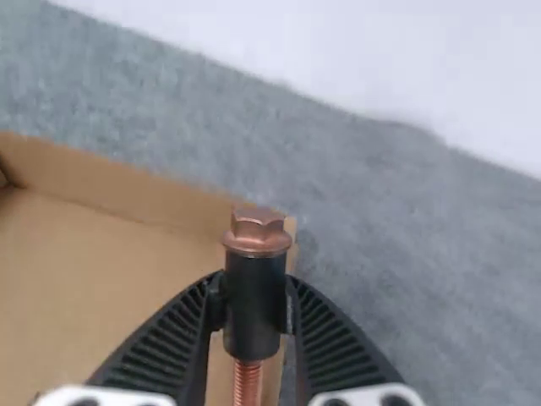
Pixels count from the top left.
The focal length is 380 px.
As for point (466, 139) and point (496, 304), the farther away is point (466, 139).
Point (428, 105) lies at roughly 33 centimetres from the camera.
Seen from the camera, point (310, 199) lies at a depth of 30 centimetres.
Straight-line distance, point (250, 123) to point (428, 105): 16 centimetres.
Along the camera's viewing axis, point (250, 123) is 31 centimetres out.
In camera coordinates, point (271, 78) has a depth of 33 centimetres.
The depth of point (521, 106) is 32 centimetres.
